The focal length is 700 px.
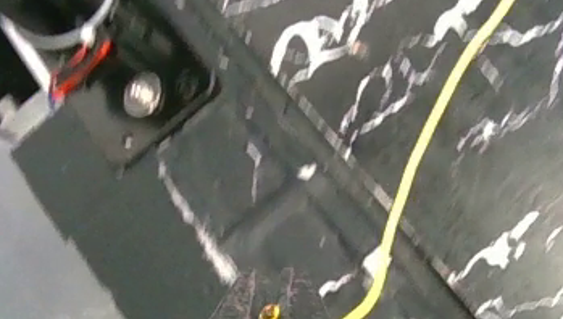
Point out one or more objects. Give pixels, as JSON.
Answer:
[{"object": "cable", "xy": [467, 52]}]

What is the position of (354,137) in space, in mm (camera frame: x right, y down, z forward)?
(34, -10, 322)

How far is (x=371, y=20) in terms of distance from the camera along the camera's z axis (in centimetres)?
33.6

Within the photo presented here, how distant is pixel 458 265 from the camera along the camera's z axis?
0.956ft

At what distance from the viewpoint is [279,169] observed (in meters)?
0.33

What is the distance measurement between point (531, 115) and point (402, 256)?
0.272ft

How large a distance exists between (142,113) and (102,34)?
0.05 meters

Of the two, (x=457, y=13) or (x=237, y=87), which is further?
(x=237, y=87)

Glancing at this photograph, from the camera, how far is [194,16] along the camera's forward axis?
37.0 centimetres

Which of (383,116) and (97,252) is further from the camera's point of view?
(97,252)

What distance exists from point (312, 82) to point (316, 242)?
0.08 meters

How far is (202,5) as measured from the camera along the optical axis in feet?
1.21

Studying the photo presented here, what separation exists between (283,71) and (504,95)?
0.10 metres

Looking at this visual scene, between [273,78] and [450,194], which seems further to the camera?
[273,78]

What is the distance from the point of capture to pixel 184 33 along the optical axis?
0.37 meters

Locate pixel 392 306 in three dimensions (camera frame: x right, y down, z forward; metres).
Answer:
(0.048, 0.064, 0.296)

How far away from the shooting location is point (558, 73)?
0.30 metres

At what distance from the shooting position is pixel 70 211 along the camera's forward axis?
1.174 ft
